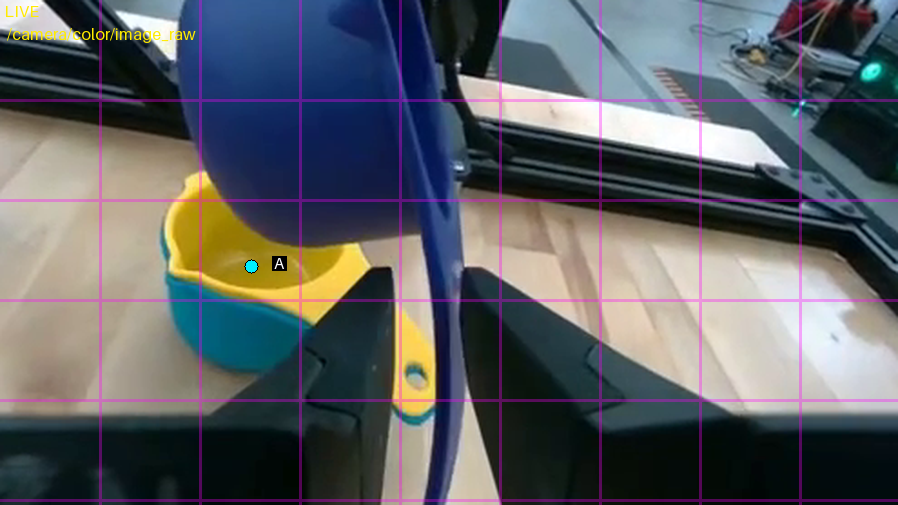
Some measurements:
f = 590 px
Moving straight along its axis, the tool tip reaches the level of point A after 165 mm.
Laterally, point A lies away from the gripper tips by 74 mm left.
